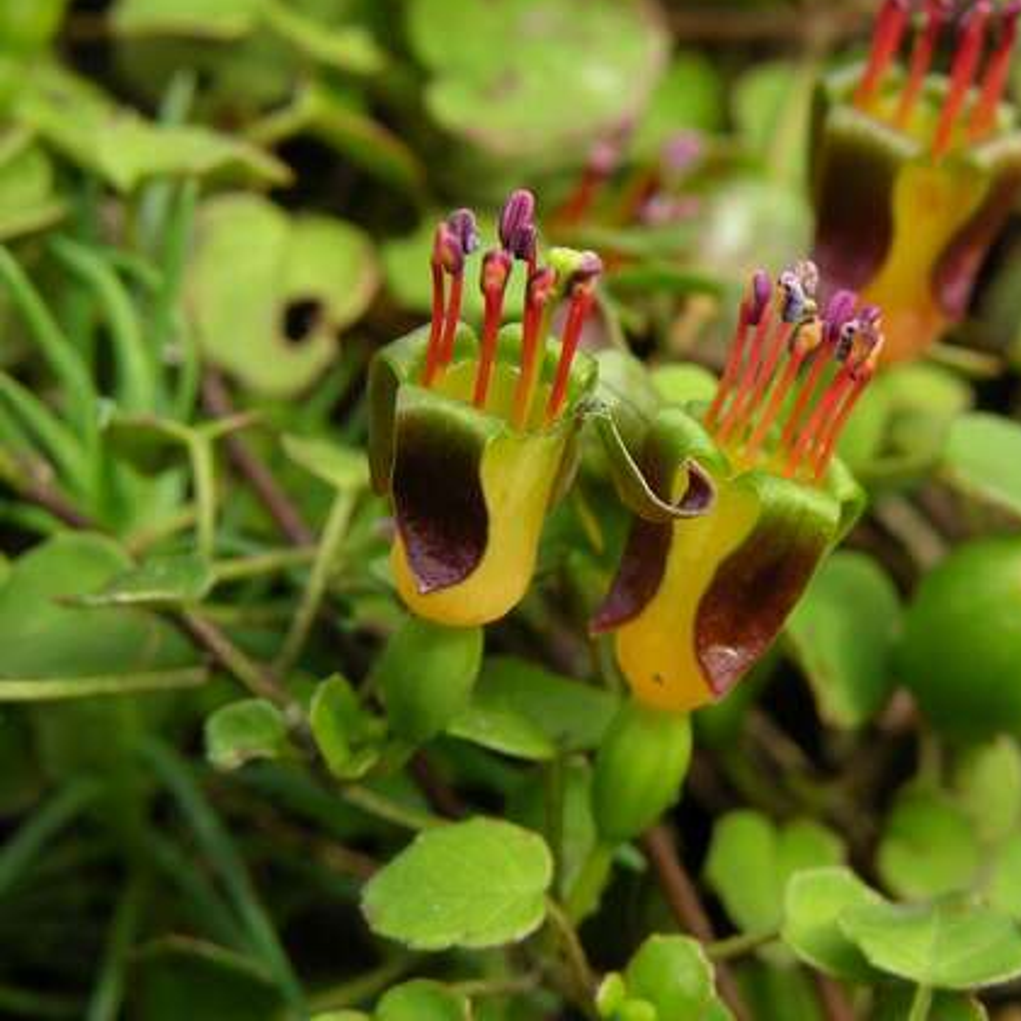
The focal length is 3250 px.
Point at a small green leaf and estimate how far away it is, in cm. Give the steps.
Pixel: (532, 52)
Opposite edges: (408, 23), (658, 73)
Apparent size = √((658 - 408)² + (73 - 23)²) = 255 px
Real size ≈ 1.5 cm
Depth = focal length · real size / apparent size = 3250 · 1.5 / 255 = 19.1 cm
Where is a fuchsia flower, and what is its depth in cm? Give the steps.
Pixel: (740, 495)
Opposite edges: (653, 704), (818, 272)
Apparent size = √((818 - 653)² + (704 - 272)²) = 462 px
Real size ≈ 2.0 cm
Depth = focal length · real size / apparent size = 3250 · 2.0 / 462 = 14.1 cm
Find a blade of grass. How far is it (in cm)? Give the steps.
Pixel: (224, 867)
Opposite edges: (156, 740), (304, 1007)
Apparent size = √((304 - 156)² + (1007 - 740)²) = 305 px
Real size ≈ 1.5 cm
Depth = focal length · real size / apparent size = 3250 · 1.5 / 305 = 16.0 cm
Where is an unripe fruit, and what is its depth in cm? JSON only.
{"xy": [1002, 639], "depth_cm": 16.2}
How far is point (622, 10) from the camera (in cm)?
19.4
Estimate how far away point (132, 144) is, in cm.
17.6
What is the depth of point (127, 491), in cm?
17.0
